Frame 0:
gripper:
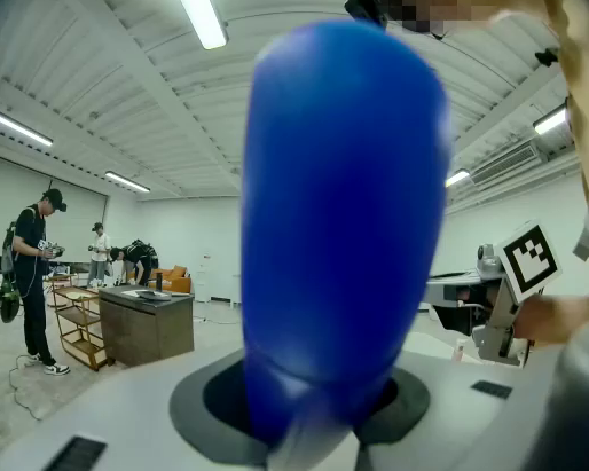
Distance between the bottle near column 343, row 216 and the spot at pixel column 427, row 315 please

15.7 feet

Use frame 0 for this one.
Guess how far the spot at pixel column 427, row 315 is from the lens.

10.5 feet

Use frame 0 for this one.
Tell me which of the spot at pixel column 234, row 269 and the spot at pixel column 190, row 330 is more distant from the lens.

the spot at pixel column 234, row 269

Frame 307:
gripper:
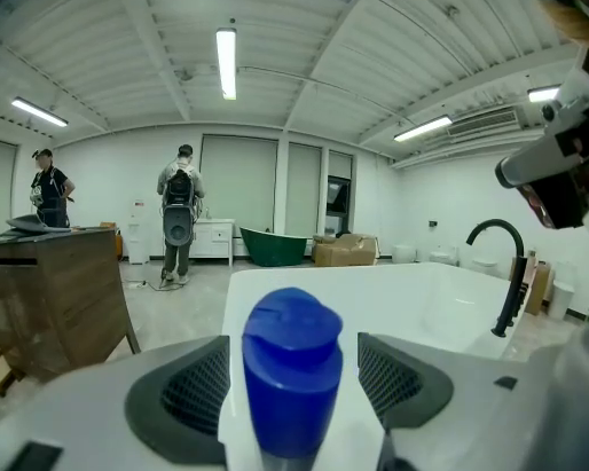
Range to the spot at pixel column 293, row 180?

12.0 feet

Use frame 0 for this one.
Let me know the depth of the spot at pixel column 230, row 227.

13.9 feet

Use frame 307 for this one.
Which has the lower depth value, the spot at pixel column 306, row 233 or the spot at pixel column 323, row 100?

the spot at pixel column 323, row 100

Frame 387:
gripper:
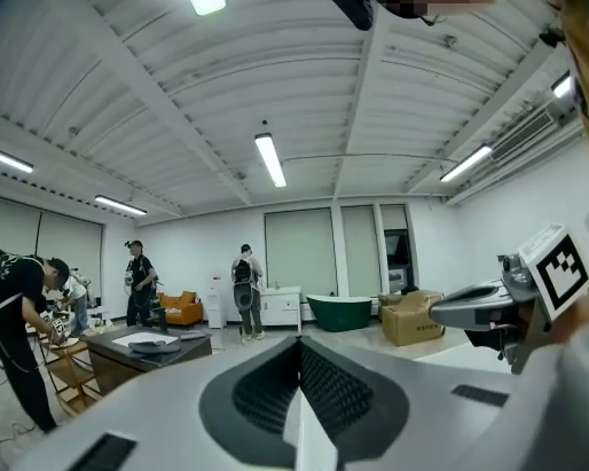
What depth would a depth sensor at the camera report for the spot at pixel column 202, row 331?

9.5 feet

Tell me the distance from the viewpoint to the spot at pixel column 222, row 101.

4.9 feet

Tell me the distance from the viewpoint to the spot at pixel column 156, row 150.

6.4 feet

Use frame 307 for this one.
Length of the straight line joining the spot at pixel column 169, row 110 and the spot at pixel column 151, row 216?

6.7 feet

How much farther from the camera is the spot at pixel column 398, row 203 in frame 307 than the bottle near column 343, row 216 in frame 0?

13.8 feet

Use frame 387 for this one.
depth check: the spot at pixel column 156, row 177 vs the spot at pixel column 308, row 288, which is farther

the spot at pixel column 308, row 288

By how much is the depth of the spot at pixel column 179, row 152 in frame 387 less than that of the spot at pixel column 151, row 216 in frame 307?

2.3 feet

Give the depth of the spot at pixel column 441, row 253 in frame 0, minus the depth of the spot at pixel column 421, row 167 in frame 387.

2.8 feet

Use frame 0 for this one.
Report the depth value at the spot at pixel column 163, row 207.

14.3 feet

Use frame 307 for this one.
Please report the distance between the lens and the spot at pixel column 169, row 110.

8.1 feet

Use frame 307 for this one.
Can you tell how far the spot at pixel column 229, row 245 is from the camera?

9.3 feet

